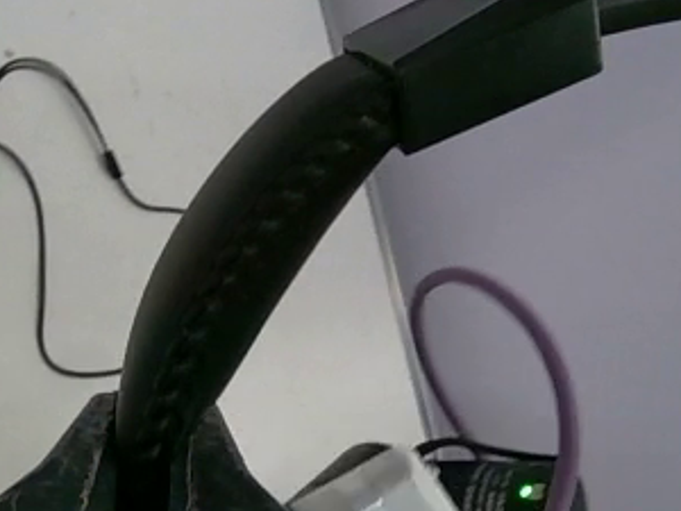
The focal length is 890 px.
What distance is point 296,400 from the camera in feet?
2.404

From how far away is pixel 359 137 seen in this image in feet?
0.354

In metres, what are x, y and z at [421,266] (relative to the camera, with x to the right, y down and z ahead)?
(0.079, 0.013, 0.937)

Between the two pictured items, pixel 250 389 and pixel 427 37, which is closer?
pixel 427 37

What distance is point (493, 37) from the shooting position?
0.108 m

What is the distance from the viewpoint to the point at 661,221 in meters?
0.815

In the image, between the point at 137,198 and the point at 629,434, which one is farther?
the point at 629,434

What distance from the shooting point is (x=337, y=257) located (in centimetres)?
82.7

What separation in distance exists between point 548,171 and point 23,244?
501 millimetres

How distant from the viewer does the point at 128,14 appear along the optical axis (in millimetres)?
693

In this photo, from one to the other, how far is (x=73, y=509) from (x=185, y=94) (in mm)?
661

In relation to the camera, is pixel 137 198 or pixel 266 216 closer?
pixel 266 216

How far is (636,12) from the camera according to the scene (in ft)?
0.392

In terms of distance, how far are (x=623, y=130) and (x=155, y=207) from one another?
0.420 metres

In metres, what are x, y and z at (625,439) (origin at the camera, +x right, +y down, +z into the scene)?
(0.251, 0.166, 0.840)

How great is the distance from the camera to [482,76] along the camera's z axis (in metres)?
0.109

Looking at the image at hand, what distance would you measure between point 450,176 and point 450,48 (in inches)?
32.14

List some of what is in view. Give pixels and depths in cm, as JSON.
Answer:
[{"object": "padded headband", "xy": [241, 228], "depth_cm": 10.8}]
